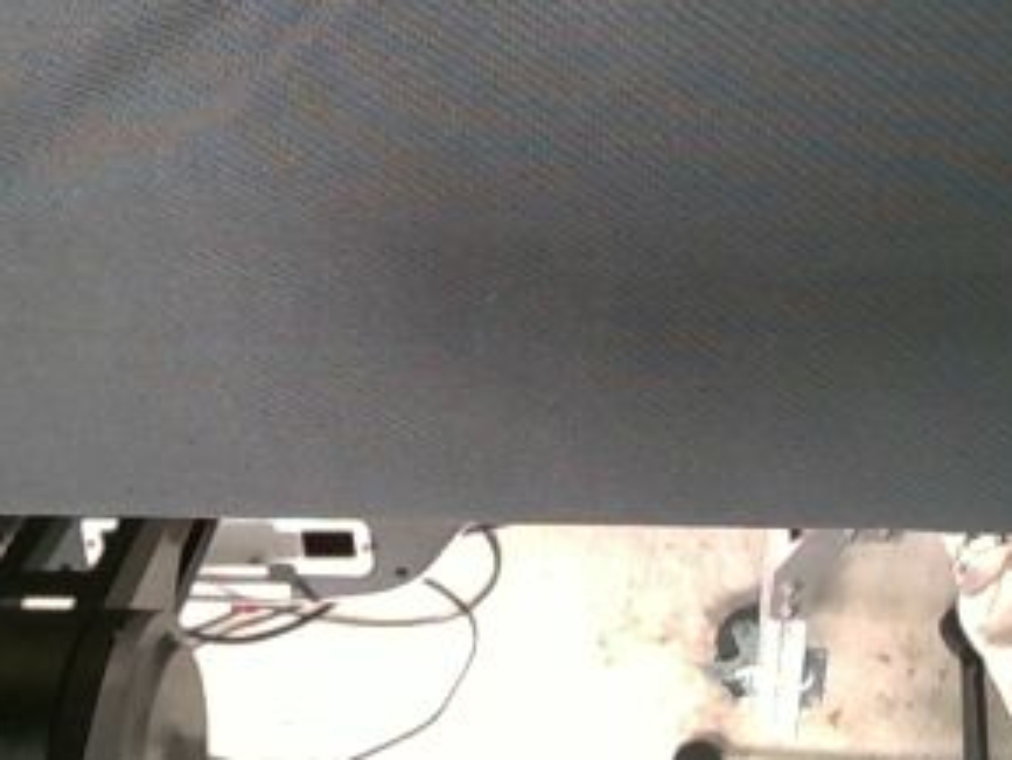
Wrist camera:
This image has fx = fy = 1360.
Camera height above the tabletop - 12.9 cm.
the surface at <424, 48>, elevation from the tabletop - 0.0 cm.
